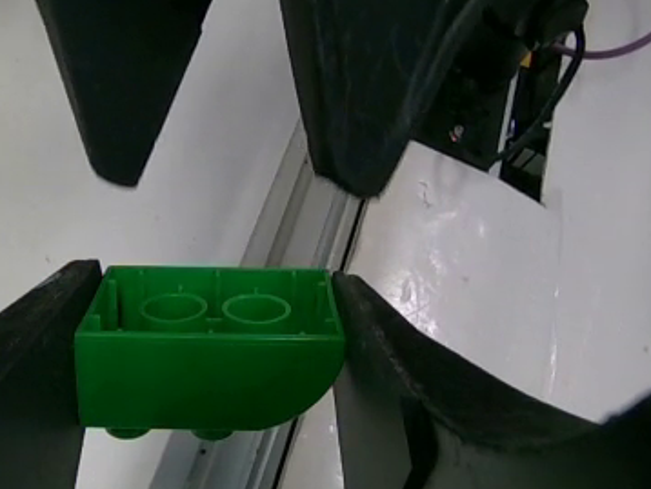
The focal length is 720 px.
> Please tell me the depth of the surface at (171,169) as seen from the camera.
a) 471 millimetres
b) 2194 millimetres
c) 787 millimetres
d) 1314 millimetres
a) 471 millimetres
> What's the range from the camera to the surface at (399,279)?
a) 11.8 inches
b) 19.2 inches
b) 19.2 inches
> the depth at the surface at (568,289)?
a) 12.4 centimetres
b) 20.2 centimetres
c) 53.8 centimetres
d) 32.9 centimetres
c) 53.8 centimetres
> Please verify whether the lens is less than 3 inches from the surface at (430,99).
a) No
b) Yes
a) No
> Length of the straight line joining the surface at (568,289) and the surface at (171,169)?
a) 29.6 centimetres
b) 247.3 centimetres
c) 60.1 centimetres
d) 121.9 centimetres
a) 29.6 centimetres
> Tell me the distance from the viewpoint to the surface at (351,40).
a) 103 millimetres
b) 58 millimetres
a) 103 millimetres
